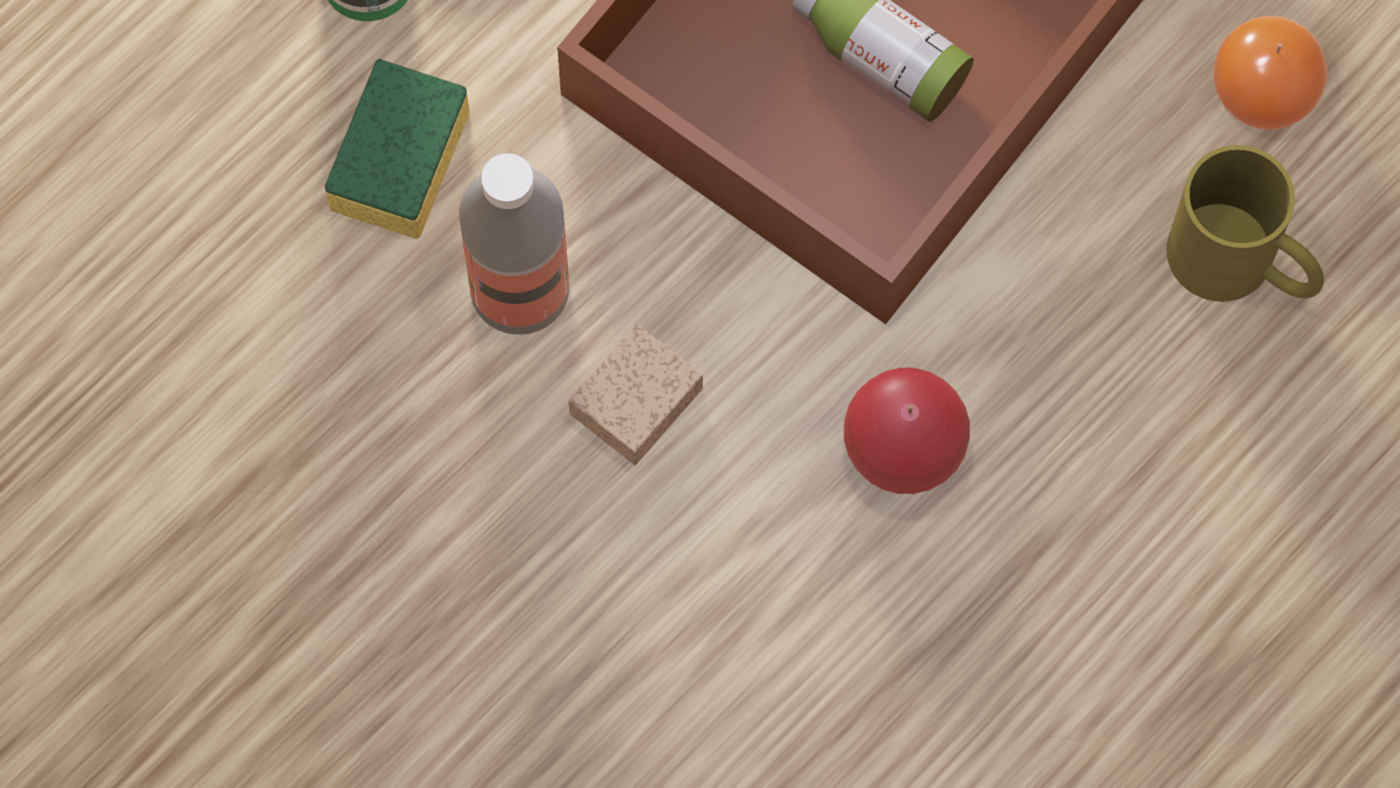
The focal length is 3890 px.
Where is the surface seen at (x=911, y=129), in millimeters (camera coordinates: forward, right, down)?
(2498, 136, -170)

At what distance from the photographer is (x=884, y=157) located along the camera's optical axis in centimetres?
249.1

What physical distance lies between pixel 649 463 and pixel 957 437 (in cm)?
19.7

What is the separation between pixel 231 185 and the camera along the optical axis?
8.158 feet

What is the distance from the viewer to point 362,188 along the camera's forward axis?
2.445 m

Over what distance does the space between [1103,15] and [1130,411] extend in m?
0.249

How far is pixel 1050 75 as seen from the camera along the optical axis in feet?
7.979

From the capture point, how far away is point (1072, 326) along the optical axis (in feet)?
8.063

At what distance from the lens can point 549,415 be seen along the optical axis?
2.437 meters

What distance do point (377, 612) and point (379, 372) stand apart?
156 millimetres

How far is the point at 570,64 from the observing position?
2447 millimetres

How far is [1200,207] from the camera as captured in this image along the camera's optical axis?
248.0cm

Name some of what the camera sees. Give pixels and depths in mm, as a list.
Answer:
- box (635, 394): 2412 mm
- sponge (397, 148): 2454 mm

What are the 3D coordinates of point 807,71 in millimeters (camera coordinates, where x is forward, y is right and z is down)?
(2511, 69, -208)

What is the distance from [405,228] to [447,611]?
0.818ft
